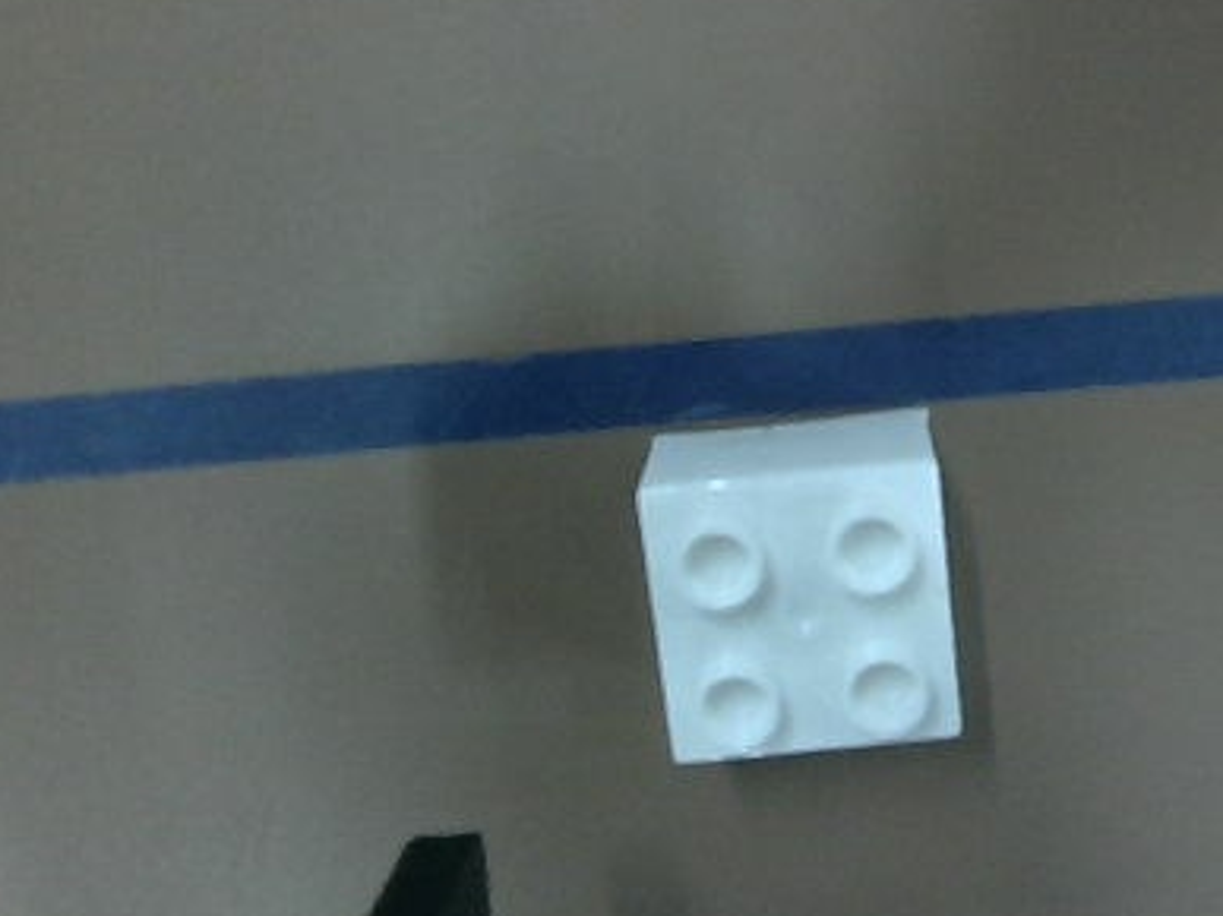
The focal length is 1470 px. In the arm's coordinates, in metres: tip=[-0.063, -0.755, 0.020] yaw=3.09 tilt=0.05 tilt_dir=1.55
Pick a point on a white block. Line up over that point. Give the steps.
White block: at (797, 544)
Where the gripper would land: (902, 770)
Offset right in the image ≈ -0.013 m
Offset up in the image ≈ 0.035 m
Image right, in the arm's axes = (cos(yaw), sin(yaw)) = (cos(3.09), sin(3.09)) = (-0.999, 0.052)
Image up, in the arm's axes = (-sin(yaw), cos(yaw)) = (-0.052, -0.999)
Move = offset right * image right + offset up * image up = -0.013 * (-0.999, 0.052) + 0.035 * (-0.052, -0.999) = (0.011, -0.036) m
Goal = tip + move = (-0.063, -0.755) + (0.011, -0.036) = (-0.052, -0.791) m
Distance to move = sqrt(0.011^2 + (-0.036)^2) = 0.038 m
Lined up to begin with (within 0.02 m)? 0.038 >= 0.02, so no
